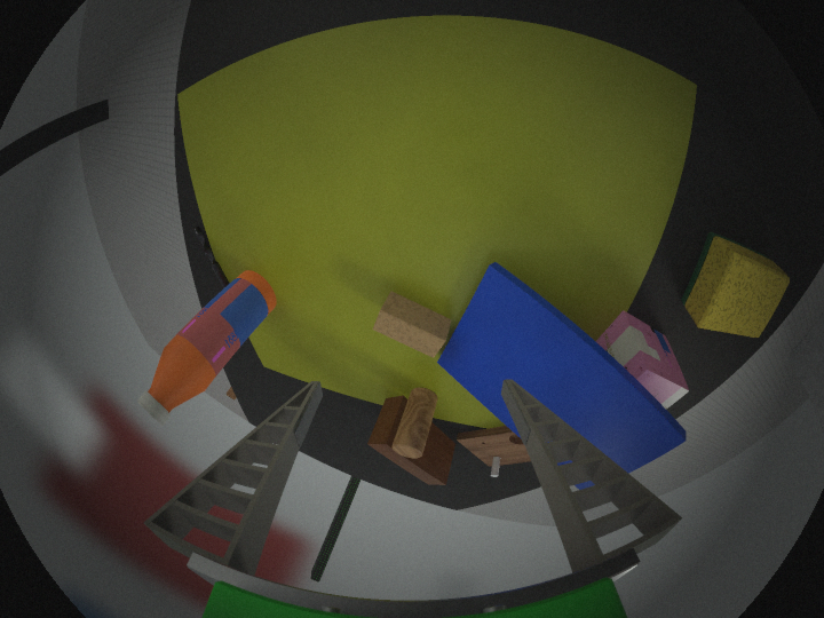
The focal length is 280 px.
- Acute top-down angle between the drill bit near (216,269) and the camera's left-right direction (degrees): 76
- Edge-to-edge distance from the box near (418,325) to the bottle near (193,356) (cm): 12.1
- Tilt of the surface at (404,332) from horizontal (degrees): 0
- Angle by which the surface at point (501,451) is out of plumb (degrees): 89
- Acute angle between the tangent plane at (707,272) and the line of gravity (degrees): 1
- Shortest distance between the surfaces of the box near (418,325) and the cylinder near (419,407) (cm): 8.1
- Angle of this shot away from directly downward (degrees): 42
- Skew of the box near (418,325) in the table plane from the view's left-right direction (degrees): 21
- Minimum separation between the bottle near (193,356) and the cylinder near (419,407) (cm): 17.4
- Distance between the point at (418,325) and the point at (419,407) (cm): 11.0
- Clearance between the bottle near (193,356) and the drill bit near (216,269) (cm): 1.6
